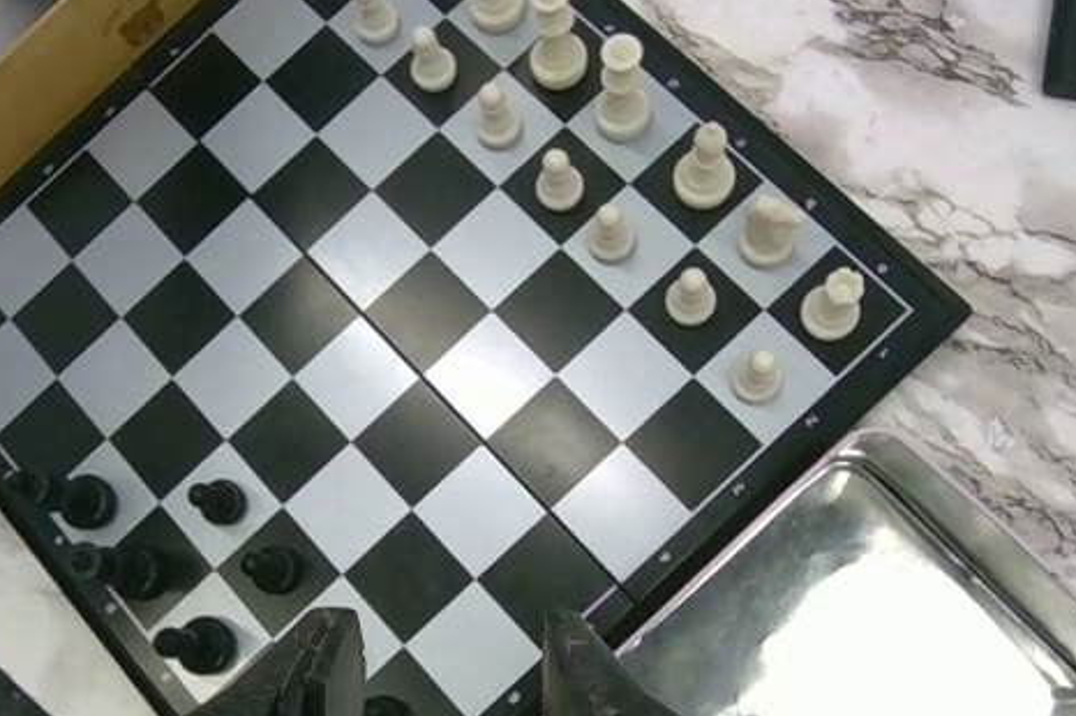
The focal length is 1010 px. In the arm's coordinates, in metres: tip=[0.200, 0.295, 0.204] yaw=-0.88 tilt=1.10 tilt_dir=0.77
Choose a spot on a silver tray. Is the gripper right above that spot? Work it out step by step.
Silver tray: pixel (876, 647)
Where the gripper would land: (554, 684)
Error right in the image ≈ 0.101 m
Error up in the image ≈ 0.010 m
Image right, in the arm's axes = (cos(yaw), sin(yaw)) = (cos(-0.88), sin(-0.88)) = (0.637, -0.771)
Image up, in the arm's axes = (-sin(yaw), cos(yaw)) = (0.771, 0.637)
Move = error right * image right + error up * image up = 0.101 * (0.637, -0.771) + 0.010 * (0.771, 0.637) = (0.072, -0.072) m
New position = tip + move = (0.200, 0.295) + (0.072, -0.072) = (0.272, 0.223) m
Distance to move = sqrt(0.072^2 + (-0.072)^2) = 0.102 m
Lined up (within 0.02 m)? 0.102 >= 0.02, so no
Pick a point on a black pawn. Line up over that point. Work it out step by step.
Black pawn: pixel (202, 643)
Where the gripper would land: (554, 684)
Error right in the image ≈ -0.112 m
Error up in the image ≈ 0.014 m
Image right, in the arm's axes = (cos(yaw), sin(yaw)) = (cos(-0.88), sin(-0.88)) = (0.637, -0.771)
Image up, in the arm's axes = (-sin(yaw), cos(yaw)) = (0.771, 0.637)
Move = error right * image right + error up * image up = -0.112 * (0.637, -0.771) + 0.014 * (0.771, 0.637) = (-0.061, 0.095) m
New position = tip + move = (0.200, 0.295) + (-0.061, 0.095) = (0.139, 0.390) m
Distance to move = sqrt((-0.061)^2 + 0.095^2) = 0.113 m
Lined up before moving (within 0.02 m)? 0.113 >= 0.02, so no
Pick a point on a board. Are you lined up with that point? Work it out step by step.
Board: pixel (271, 296)
Where the gripper would land: (554, 684)
Error right in the image ≈ -0.094 m
Error up in the image ≈ 0.134 m
Image right, in the arm's axes = (cos(yaw), sin(yaw)) = (cos(-0.88), sin(-0.88)) = (0.637, -0.771)
Image up, in the arm's axes = (-sin(yaw), cos(yaw)) = (0.771, 0.637)
Move = error right * image right + error up * image up = -0.094 * (0.637, -0.771) + 0.134 * (0.771, 0.637) = (0.043, 0.158) m
New position = tip + move = (0.200, 0.295) + (0.043, 0.158) = (0.243, 0.453) m
Distance to move = sqrt(0.043^2 + 0.158^2) = 0.164 m
Lined up (within 0.02 m)? 0.164 >= 0.02, so no
